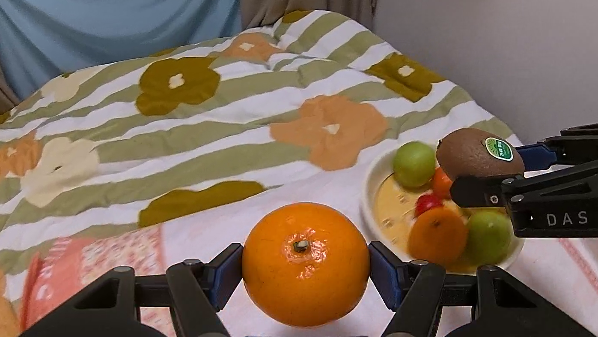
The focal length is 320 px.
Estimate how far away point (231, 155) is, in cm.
67.7
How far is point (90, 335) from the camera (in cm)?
5.4
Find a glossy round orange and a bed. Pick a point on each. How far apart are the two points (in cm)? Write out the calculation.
Glossy round orange: pixel (306, 265), depth ~ 12.4 cm
Bed: pixel (227, 119), depth ~ 77.3 cm
Difference in the image plane ~ 26.6 cm
Depth difference = 77.3 - 12.4 = 64.9 cm
Straight-line distance = sqrt(difference in the image plane**2 + depth difference**2) = sqrt(26.6**2 + 64.9**2) = 70.1 cm
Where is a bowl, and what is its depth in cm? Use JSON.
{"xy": [370, 179], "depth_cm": 35.6}
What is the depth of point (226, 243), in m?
0.33
